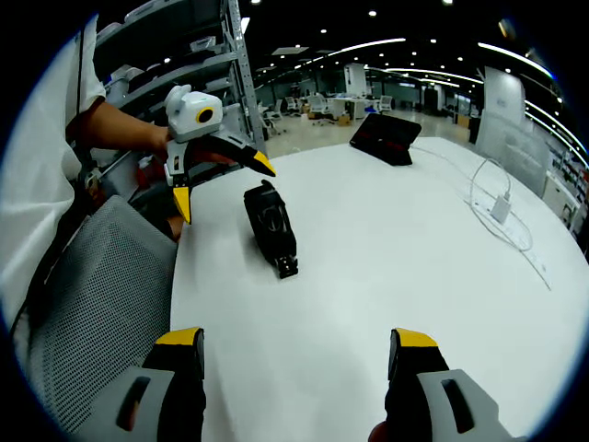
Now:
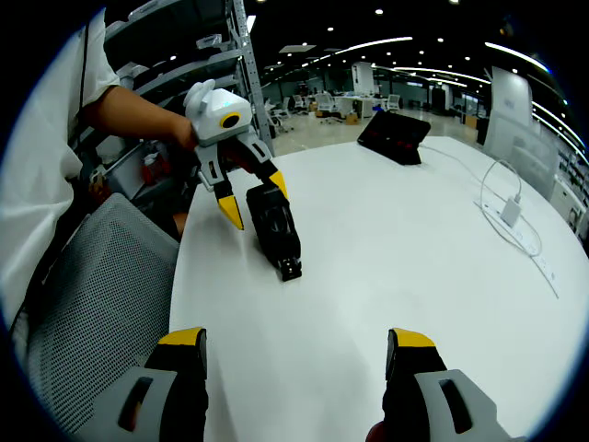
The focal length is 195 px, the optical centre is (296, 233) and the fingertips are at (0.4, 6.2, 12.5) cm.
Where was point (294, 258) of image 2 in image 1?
[290, 256]
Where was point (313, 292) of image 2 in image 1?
[309, 290]
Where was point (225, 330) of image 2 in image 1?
[222, 329]
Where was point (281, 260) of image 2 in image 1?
[278, 258]
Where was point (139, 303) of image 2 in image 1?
[140, 303]
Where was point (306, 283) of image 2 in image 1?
[302, 281]
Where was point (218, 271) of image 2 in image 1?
[217, 270]
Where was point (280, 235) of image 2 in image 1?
[276, 234]
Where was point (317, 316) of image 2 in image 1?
[313, 312]
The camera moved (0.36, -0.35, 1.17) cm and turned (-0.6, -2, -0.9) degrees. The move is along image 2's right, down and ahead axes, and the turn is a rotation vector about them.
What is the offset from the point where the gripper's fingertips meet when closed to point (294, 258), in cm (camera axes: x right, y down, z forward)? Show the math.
Same point in image 1: (290, 256)
Lens distortion: small
Without the rotation = (290, 256) rotated by (0.6, 2, 0.9) degrees = (296, 254)
Parallax in y = 254 − 258 = -4 px, too small to triangulate
Depth by eye ≈ 22.4 cm
Right of the camera = (x − centre x) × depth ÷ focal length = (294 − 296) × 22.4 ÷ 195 = -0.2 cm
Down from the camera = (y − centre y) × depth ÷ focal length = (258 − 233) × 22.4 ÷ 195 = 2.9 cm
Offset = (right, down, depth) − fingertips = (-0.2, 2.9, 22.4) − (0.4, 6.2, 12.5) = (-0.6, -3.3, 9.9) cm
Between the fingers? no
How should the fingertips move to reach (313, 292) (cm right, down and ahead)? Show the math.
Same point in image 1: (309, 290)
Lens distortion: small
Without the rotation = (309, 290) rotated by (0.6, 2, 0.9) degrees = (315, 288)
Parallax in y = 288 − 292 = -4 px, too small to triangulate
Depth by eye ≈ 20.7 cm
Right of the camera = (x − centre x) × depth ÷ focal length = (313 − 296) × 20.7 ÷ 195 = 1.8 cm
Down from the camera = (y − centre y) × depth ÷ focal length = (292 − 233) × 20.7 ÷ 195 = 6.3 cm
Offset = (right, down, depth) − fingertips = (1.8, 6.3, 20.7) − (0.4, 6.2, 12.5) = (1.4, 0.1, 8.2) cm
Between the fingers? no
